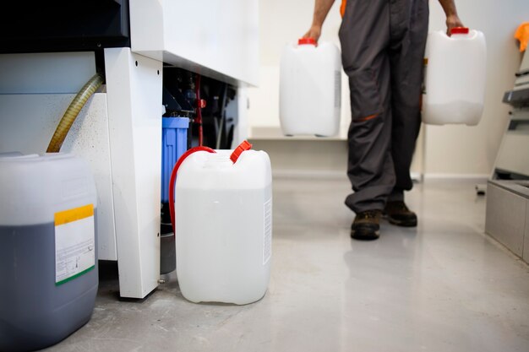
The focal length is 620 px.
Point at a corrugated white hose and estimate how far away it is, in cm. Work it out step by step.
Pixel: (73, 112)
Edges: (48, 152), (98, 73)
Apparent size = √((98 − 48)² + (152 − 73)²) = 93 px
Real size ≈ 23.1 cm
Distance = focal length × real size ÷ apparent size = 620 × 23.1 ÷ 93 = 154.0 cm
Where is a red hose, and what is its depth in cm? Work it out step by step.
Pixel: (174, 179)
Edges: (173, 235), (194, 147)
Apparent size = √((194 − 173)² + (235 − 147)²) = 90 px
Real size ≈ 24.8 cm
Distance = focal length × real size ÷ apparent size = 620 × 24.8 ÷ 90 = 170.8 cm
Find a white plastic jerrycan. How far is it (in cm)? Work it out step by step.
Pixel: (223, 225)
Edges: (221, 301), (225, 151)
Apparent size = √((225 − 221)² + (301 − 151)²) = 150 px
Real size ≈ 38.9 cm
Distance = focal length × real size ÷ apparent size = 620 × 38.9 ÷ 150 = 160.8 cm
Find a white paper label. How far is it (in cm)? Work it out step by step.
Pixel: (74, 243)
Edges: (69, 280), (79, 207)
Apparent size = √((79 − 69)² + (280 − 207)²) = 74 px
Real size ≈ 17.0 cm
Distance = focal length × real size ÷ apparent size = 620 × 17.0 ÷ 74 = 142.4 cm
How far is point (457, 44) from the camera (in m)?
2.289
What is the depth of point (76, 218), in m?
1.411
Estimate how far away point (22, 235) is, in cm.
133.2
